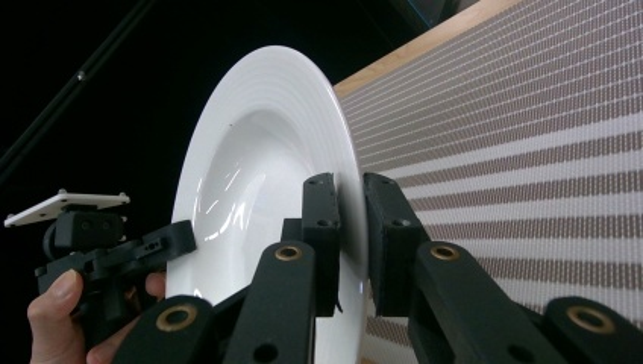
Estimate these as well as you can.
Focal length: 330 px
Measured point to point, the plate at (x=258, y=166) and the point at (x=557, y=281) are 17.0 centimetres apart.
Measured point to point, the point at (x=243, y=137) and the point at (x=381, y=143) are 16.2 centimetres apart.
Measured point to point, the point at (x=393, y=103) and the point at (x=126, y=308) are 30.8 centimetres apart.
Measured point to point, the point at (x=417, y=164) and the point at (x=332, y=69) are 126.0 centimetres apart.
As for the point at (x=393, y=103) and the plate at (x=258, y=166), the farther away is the point at (x=393, y=103).
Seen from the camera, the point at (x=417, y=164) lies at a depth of 27.1 centimetres.
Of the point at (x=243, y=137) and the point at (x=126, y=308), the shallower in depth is the point at (x=243, y=137).
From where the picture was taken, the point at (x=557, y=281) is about 15.2 centimetres away.
